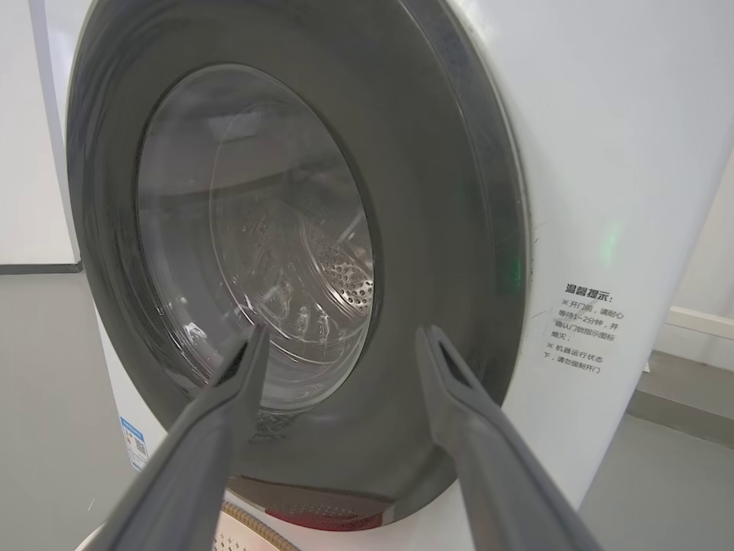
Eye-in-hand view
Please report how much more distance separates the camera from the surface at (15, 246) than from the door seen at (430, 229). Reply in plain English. 124.5 cm more distance.
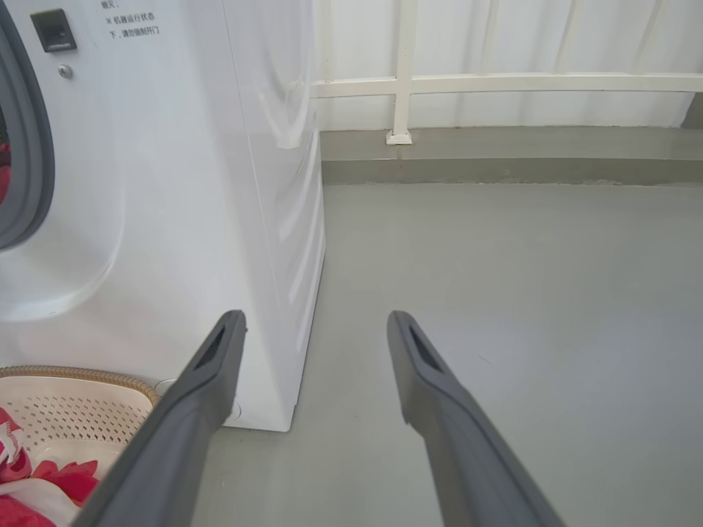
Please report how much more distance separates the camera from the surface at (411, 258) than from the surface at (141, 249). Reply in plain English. 53.7 cm more distance.
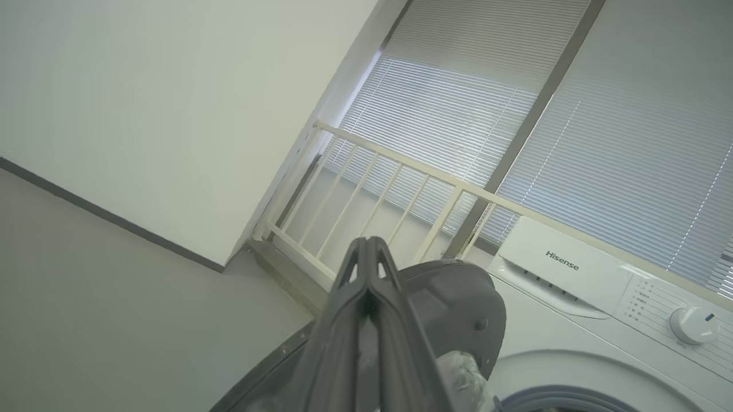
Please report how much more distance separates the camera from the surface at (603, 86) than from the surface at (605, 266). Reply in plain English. 18.5 cm more distance.
